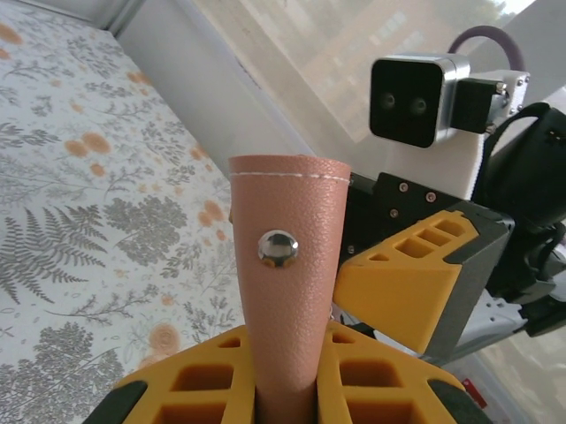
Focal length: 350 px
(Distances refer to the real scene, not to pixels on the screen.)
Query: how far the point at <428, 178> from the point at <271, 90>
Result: 65.5 cm
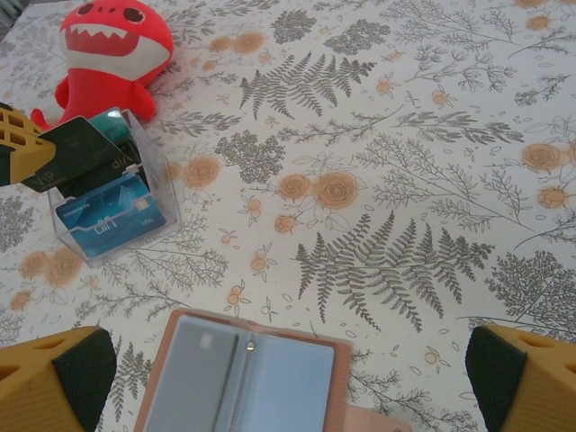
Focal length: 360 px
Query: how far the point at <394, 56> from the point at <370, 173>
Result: 15.1 cm
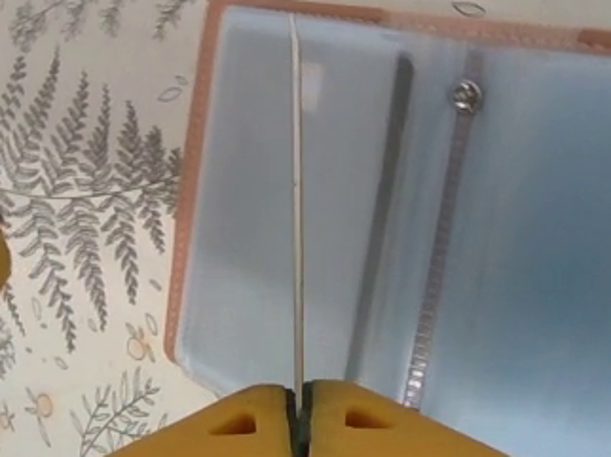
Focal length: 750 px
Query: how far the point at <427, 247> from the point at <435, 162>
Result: 1.8 cm
